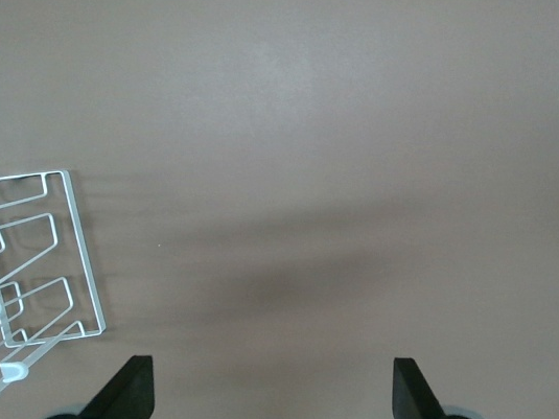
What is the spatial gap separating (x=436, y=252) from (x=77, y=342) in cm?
51.6

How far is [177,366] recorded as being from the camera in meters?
0.585

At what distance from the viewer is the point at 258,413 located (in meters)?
0.595

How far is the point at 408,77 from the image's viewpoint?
1.632 ft

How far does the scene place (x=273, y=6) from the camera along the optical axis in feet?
1.599

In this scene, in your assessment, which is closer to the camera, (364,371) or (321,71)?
(321,71)

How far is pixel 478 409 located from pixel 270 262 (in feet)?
1.260

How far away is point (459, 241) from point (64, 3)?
0.581m

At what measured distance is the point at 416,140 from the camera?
0.512 metres

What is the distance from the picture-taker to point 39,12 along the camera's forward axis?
498mm

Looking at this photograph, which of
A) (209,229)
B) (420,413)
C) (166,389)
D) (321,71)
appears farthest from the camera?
(166,389)

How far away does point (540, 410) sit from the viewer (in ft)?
1.909

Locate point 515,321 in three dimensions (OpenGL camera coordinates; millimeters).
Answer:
(337, -159, -556)

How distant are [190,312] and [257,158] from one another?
9.21 inches

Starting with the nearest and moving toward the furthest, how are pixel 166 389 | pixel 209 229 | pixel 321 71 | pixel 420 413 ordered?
pixel 420 413
pixel 321 71
pixel 209 229
pixel 166 389

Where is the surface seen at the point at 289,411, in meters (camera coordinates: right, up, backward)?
(0.016, -0.297, -0.593)

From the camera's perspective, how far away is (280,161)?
20.59 inches

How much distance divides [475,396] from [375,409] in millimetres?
150

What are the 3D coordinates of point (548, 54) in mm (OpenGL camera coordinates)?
(336, 194, -486)

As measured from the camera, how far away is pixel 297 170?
525mm

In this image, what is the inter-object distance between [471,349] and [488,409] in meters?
0.104

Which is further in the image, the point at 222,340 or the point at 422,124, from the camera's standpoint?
the point at 222,340

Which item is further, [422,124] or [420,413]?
[422,124]
